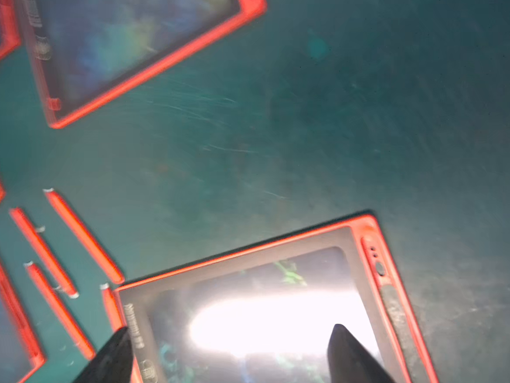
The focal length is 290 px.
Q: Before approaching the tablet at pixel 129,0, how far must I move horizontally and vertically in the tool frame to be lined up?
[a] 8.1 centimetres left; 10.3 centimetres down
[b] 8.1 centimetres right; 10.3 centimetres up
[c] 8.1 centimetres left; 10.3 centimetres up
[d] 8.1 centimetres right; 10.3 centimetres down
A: c
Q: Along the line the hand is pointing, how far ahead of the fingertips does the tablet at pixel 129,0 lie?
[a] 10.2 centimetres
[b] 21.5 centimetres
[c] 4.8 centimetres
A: b
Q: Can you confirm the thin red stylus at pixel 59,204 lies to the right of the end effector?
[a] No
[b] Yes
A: a
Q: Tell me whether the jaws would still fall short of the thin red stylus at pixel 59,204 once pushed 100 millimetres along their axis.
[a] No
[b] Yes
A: b
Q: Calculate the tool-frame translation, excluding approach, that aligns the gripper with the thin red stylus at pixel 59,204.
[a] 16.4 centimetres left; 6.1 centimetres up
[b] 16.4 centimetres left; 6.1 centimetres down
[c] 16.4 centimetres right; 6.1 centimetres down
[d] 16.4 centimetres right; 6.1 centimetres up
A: b
